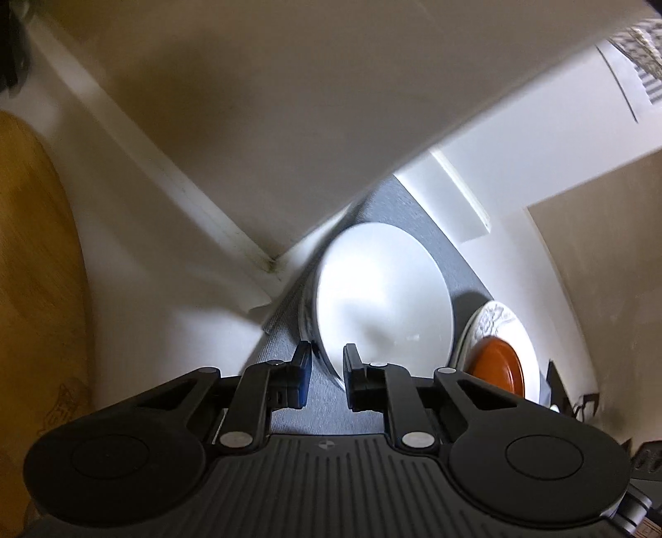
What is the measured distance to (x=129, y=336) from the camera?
14.6cm

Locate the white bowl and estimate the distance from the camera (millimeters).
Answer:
[383,300], 212 millimeters

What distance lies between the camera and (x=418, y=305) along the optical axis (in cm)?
21.4

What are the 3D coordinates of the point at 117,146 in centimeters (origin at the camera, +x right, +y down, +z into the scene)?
(-14.8, -8.9, 15.9)

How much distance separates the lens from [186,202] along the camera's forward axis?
7.16 inches

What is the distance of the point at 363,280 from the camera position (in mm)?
206

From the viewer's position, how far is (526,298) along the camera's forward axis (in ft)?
1.434

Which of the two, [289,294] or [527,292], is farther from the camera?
[527,292]

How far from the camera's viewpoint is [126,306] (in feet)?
0.489

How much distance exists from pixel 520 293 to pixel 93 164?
1.783 ft

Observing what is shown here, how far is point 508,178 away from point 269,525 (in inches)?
12.70

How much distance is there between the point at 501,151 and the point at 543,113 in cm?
6.0

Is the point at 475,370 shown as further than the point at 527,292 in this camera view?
No

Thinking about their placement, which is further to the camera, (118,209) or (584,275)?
(584,275)

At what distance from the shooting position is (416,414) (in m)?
0.070

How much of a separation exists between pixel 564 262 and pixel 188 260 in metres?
0.558

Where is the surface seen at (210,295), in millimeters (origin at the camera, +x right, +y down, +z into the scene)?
(-75, 11, 179)

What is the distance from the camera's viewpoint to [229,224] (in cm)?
19.6
